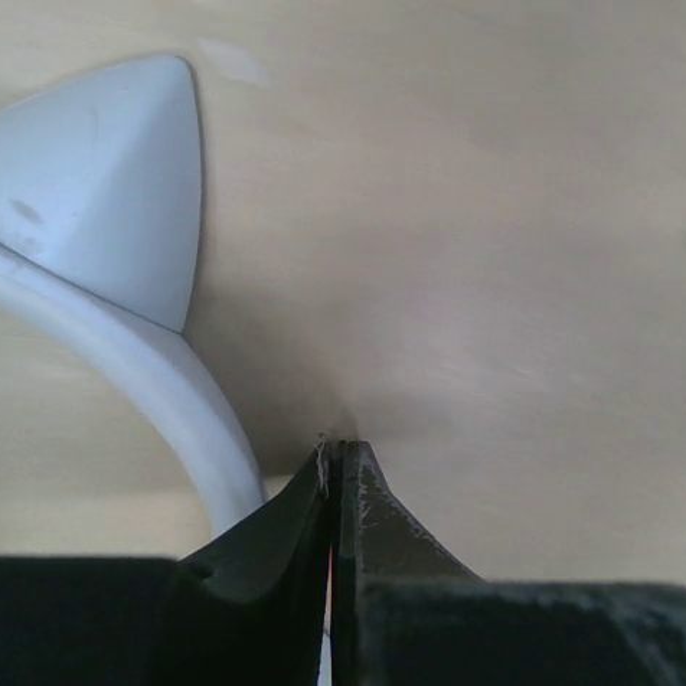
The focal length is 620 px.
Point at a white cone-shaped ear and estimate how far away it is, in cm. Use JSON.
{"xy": [71, 179], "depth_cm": 11.0}
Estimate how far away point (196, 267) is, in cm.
13.0
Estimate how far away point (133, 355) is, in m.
0.118
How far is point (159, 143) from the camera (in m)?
0.114
